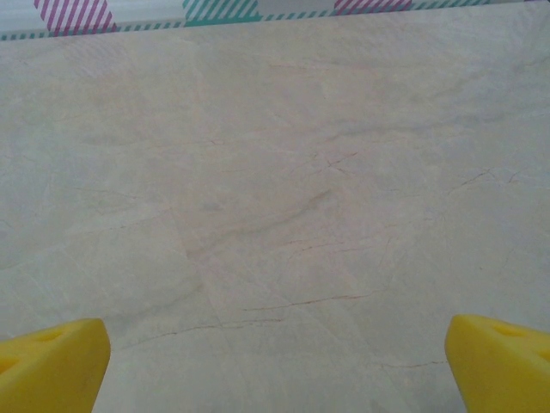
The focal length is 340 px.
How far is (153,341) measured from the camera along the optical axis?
0.17 metres

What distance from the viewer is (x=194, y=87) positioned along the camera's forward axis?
29.7 cm

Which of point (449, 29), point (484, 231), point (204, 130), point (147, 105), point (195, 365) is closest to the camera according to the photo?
point (195, 365)

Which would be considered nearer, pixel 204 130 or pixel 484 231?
pixel 484 231

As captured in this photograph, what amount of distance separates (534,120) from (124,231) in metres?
0.29

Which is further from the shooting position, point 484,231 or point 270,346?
point 484,231

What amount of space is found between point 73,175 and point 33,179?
0.03 meters

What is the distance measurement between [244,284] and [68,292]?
0.321 feet

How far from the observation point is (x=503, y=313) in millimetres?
159

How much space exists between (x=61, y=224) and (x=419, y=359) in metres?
0.22

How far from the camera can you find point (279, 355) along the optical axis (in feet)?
0.51

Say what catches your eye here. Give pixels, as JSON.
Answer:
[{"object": "checked wall", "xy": [73, 13]}]

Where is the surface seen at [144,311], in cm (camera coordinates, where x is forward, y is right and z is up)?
(17.4, -6.5, -5.4)

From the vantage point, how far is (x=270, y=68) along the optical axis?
1.005 feet

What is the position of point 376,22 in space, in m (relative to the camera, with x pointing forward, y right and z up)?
(0.345, 0.109, 0.190)

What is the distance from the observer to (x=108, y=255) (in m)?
0.20

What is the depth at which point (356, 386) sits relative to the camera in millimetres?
146

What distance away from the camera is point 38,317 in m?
0.18
